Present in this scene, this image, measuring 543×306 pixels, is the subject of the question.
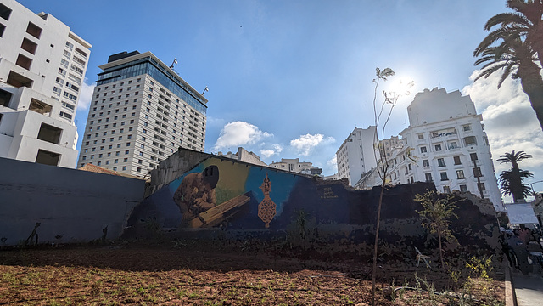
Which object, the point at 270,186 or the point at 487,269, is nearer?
the point at 487,269

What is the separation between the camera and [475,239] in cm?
1196

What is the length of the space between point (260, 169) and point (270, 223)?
13.0ft

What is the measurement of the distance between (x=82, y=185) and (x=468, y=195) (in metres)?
25.6

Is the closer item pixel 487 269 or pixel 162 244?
pixel 487 269

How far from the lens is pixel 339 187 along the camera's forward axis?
1573 cm

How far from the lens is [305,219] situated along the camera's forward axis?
50.6 ft

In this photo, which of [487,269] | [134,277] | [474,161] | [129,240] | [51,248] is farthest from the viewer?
[474,161]

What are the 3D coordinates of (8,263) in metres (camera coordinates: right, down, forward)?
(-10.97, 4.59, 9.90)

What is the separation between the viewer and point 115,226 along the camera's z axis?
63.1 ft

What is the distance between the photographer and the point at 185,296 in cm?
618

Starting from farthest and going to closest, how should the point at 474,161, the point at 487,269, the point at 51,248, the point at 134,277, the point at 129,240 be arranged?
the point at 474,161 → the point at 129,240 → the point at 51,248 → the point at 487,269 → the point at 134,277

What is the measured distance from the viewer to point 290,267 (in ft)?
33.9

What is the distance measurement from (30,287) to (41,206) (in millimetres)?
12947

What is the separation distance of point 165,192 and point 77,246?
21.7 feet

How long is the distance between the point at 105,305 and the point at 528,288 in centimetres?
1195

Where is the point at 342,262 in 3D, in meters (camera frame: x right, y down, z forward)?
(3.40, 5.24, 11.38)

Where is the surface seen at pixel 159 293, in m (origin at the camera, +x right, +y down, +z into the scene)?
(-2.97, 3.73, 6.30)

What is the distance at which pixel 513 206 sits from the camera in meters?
25.0

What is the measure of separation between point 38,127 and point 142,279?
33.0 meters

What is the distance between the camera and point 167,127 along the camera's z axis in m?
70.9

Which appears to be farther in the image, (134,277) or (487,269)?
(487,269)

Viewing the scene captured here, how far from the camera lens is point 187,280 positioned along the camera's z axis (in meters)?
7.68
